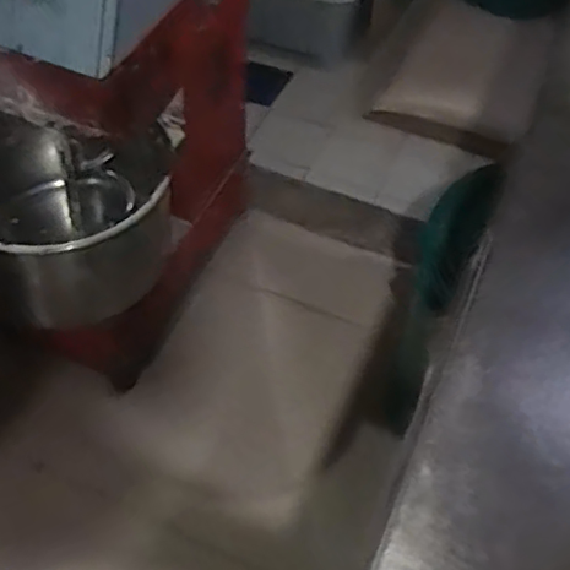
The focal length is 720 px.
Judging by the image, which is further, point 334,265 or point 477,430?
point 334,265

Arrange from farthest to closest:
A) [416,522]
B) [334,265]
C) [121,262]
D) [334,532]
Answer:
[334,265] > [334,532] > [121,262] > [416,522]

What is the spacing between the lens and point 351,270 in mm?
1748

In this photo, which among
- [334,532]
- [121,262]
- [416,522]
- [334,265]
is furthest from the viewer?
[334,265]

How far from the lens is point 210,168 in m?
1.604

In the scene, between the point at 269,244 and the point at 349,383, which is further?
the point at 269,244

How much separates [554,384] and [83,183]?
1.106 metres

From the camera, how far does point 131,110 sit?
112.3cm

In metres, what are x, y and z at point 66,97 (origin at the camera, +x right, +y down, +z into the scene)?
(-0.369, -0.317, 1.193)

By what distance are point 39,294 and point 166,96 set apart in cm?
42.7

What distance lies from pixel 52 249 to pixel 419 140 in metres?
1.218

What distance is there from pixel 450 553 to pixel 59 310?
36.55 inches

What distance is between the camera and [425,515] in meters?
0.616

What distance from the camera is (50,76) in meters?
1.140

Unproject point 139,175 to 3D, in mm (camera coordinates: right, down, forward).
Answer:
(-309, -231, 1505)

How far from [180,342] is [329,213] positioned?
20.60 inches

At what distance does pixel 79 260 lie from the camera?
1198 millimetres

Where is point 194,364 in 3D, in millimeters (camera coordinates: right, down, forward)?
(-220, 192, 1742)

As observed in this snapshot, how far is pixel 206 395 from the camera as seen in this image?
1701mm

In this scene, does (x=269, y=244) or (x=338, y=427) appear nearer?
(x=338, y=427)

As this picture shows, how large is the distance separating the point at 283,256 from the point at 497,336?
1092 millimetres

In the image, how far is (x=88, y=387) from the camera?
1.541 meters

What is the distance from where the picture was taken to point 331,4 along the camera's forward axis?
197.0cm
